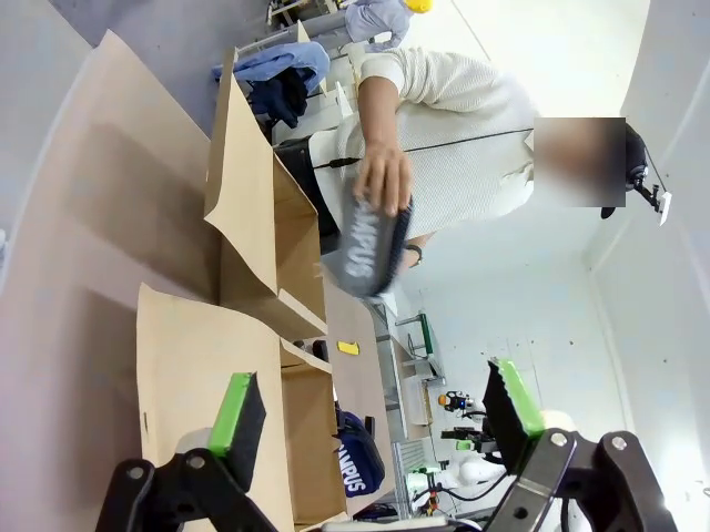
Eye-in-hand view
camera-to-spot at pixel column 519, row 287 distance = 13.5 ft
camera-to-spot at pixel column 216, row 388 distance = 1.1 ft
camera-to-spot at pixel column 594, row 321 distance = 12.2 ft
